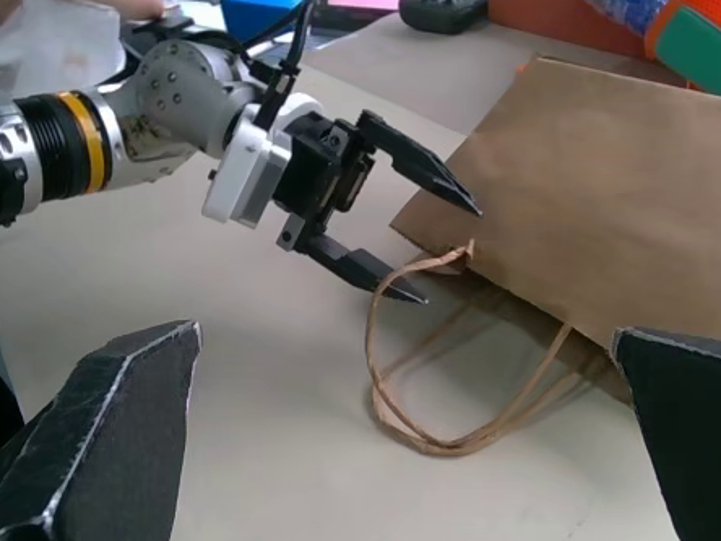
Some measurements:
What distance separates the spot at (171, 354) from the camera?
Close to 0.089 m.

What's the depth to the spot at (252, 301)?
The spot at (252, 301) sits about 0.409 m away.

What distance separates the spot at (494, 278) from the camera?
Around 0.338 m.

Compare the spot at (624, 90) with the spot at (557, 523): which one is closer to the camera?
The spot at (557, 523) is nearer.

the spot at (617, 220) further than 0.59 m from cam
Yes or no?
No.

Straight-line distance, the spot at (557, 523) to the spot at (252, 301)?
It comes to 0.226 m.

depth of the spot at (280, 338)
The depth is 0.378 m.

